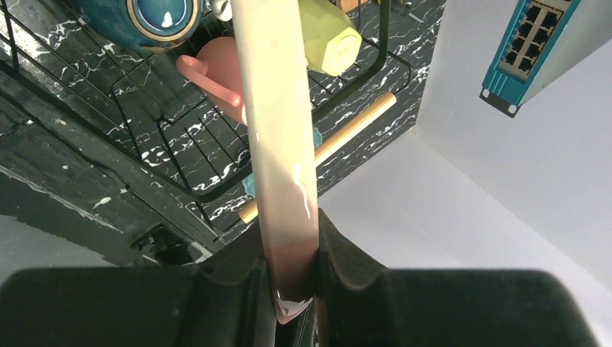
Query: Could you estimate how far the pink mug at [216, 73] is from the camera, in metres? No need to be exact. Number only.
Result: 0.36
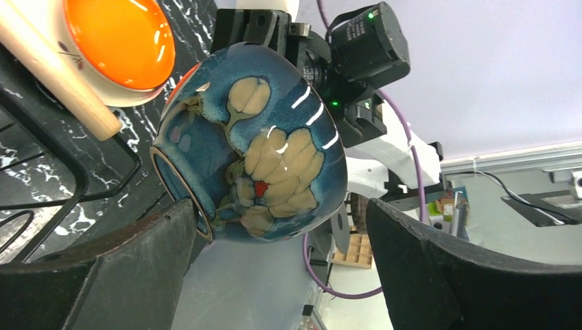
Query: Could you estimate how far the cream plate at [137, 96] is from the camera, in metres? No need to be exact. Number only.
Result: 0.40
